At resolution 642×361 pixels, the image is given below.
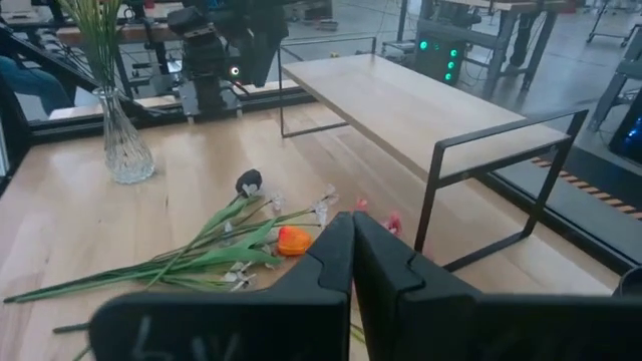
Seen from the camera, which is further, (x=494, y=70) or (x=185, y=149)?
(x=494, y=70)

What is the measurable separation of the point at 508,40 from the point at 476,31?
12.06 inches

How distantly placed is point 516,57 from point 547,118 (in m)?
3.81

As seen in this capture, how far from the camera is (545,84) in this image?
3404 millimetres

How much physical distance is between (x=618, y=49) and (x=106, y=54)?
509.5cm

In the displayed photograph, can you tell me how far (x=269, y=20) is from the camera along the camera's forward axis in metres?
0.36

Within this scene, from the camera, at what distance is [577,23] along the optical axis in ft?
13.80

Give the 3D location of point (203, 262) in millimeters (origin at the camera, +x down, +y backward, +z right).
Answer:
(98, -376, -135)

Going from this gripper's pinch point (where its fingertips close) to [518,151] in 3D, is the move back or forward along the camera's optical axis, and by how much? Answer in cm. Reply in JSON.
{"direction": "forward", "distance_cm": 22.4}

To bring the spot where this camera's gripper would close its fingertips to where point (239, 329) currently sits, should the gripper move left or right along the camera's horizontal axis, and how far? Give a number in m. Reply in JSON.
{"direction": "left", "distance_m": 0.019}

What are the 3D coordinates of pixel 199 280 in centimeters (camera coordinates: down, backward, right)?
(11.5, -36.5, -13.6)

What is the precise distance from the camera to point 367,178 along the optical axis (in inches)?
21.57

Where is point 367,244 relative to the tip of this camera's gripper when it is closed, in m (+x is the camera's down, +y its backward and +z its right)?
(-0.002, 0.026, 0.002)

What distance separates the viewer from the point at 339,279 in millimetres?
65

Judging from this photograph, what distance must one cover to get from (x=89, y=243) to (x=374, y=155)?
46.3 centimetres

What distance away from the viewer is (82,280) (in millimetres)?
364

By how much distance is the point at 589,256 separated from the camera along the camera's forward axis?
1.353ft

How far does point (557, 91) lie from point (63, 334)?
161.12 inches

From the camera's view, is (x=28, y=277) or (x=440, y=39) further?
(x=440, y=39)

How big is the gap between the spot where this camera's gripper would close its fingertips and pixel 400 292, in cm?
4.8

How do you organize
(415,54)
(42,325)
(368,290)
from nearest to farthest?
1. (368,290)
2. (42,325)
3. (415,54)

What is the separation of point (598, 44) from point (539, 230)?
4.82 meters

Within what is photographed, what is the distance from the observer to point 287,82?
883 mm

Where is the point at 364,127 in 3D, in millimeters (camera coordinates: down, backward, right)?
(-58, -380, 52)

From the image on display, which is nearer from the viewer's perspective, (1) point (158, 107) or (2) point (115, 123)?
(2) point (115, 123)

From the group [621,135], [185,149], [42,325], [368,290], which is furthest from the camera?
[621,135]

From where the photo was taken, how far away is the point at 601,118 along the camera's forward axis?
8.783ft
